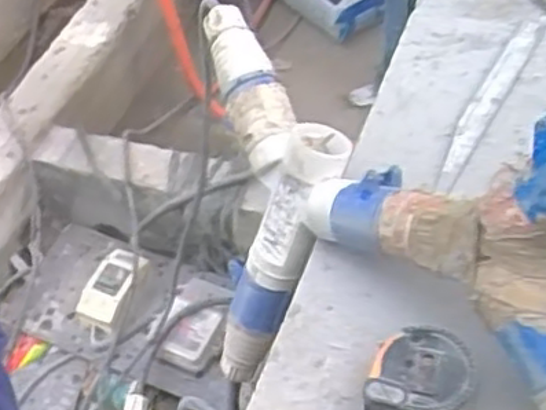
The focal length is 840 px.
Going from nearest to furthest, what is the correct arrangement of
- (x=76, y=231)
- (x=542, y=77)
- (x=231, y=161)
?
1. (x=542, y=77)
2. (x=231, y=161)
3. (x=76, y=231)

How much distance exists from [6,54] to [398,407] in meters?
1.74

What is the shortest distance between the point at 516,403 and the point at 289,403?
149mm

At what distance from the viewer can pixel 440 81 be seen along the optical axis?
764 millimetres

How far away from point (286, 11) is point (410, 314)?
1.37 meters

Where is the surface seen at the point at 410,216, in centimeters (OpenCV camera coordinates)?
(9.2, 0.8, 56.5)

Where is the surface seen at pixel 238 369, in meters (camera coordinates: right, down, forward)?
(-0.031, 0.148, 0.757)

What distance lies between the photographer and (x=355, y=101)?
1662 millimetres

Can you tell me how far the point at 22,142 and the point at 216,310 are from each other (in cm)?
47.0

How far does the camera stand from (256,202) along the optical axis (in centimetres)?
133.3

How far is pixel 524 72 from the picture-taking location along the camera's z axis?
752 millimetres

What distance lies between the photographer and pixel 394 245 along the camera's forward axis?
22.80 inches

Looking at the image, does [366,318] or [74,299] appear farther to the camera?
[74,299]

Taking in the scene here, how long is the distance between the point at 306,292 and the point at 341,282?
0.094 ft

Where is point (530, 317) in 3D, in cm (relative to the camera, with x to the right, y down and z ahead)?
(15.3, 6.7, 50.4)

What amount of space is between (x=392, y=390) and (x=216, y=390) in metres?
0.83

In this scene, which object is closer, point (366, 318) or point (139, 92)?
point (366, 318)

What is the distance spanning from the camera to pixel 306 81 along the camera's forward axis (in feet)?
5.78

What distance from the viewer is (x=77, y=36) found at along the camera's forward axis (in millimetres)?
1625

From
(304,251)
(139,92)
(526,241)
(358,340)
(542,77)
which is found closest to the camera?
(526,241)

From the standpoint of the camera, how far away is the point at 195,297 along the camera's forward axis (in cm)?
140.6

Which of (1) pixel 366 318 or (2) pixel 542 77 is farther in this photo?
(2) pixel 542 77

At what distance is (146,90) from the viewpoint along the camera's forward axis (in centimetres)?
177.7
